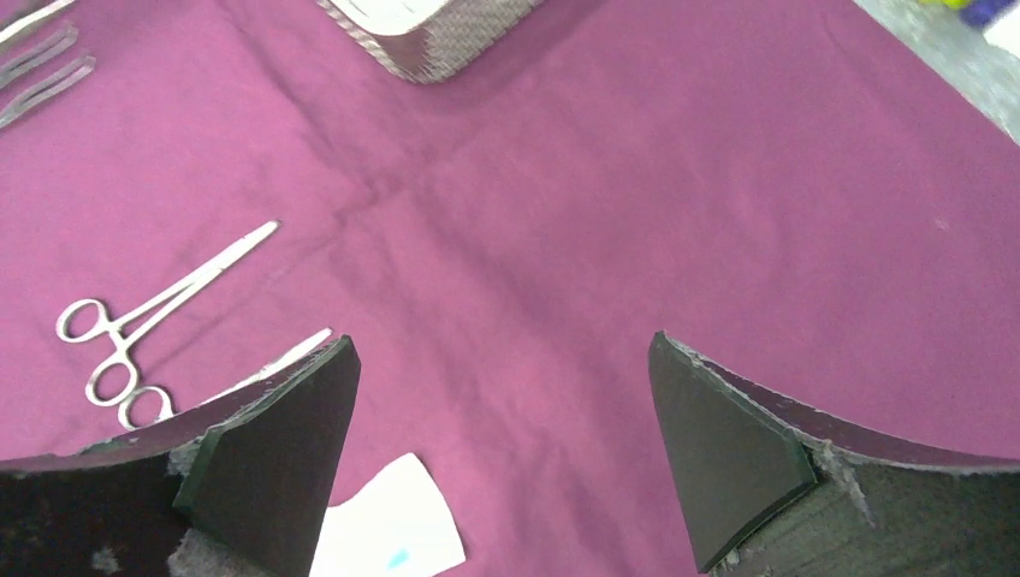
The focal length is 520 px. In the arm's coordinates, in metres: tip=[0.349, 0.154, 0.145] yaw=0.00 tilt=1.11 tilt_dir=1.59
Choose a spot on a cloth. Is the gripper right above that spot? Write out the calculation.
Cloth: pixel (703, 168)
Where the gripper would land: (517, 376)
Error right in the image ≈ 0.106 m
Error up in the image ≈ 0.115 m
Image right, in the arm's axes = (cos(yaw), sin(yaw)) = (cos(0.00), sin(0.00)) = (1.000, 0.000)
Image up, in the arm's axes = (-sin(yaw), cos(yaw)) = (0.000, 1.000)
Move = error right * image right + error up * image up = 0.106 * (1.000, 0.000) + 0.115 * (0.000, 1.000) = (0.106, 0.115) m
Target = tip + move = (0.349, 0.154) + (0.106, 0.115) = (0.455, 0.269) m
Distance to move = sqrt(0.106^2 + 0.115^2) = 0.156 m
Lined up (within 0.02 m)? 0.156 >= 0.02, so no
